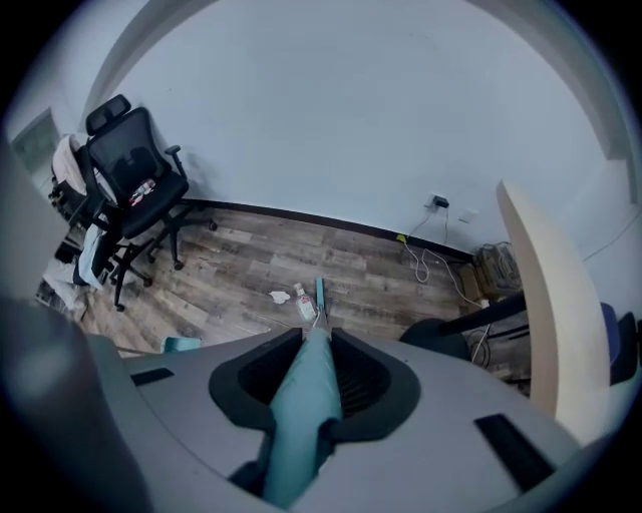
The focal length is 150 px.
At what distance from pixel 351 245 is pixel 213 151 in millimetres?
1095

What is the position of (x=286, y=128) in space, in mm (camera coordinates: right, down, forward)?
(-159, -588, 571)

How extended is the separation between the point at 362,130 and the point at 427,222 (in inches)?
26.11

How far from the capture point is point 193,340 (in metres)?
0.617

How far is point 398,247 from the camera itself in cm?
100.0

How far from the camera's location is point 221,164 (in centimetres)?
79.6

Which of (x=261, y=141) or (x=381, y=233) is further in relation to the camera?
(x=381, y=233)

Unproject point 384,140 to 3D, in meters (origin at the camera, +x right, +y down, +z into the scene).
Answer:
(0.275, -0.492, 0.528)

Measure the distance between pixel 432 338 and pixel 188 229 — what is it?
191.7 centimetres

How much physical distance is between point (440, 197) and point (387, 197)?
0.971ft

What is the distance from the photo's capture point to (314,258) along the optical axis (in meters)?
0.933

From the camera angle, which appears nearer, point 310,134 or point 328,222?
point 310,134

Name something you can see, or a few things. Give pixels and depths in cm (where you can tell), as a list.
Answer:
- black office chair [135,181]
- small bottle [303,304]: 77.7 cm
- crumpled white paper [279,298]: 79.0 cm
- teal dustpan [182,344]

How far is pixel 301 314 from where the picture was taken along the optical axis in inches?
29.62

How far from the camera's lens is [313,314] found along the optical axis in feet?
2.463

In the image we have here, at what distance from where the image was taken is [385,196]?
76.6 centimetres

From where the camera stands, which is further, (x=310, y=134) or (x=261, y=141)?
(x=261, y=141)

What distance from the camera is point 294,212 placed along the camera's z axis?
3.402 ft
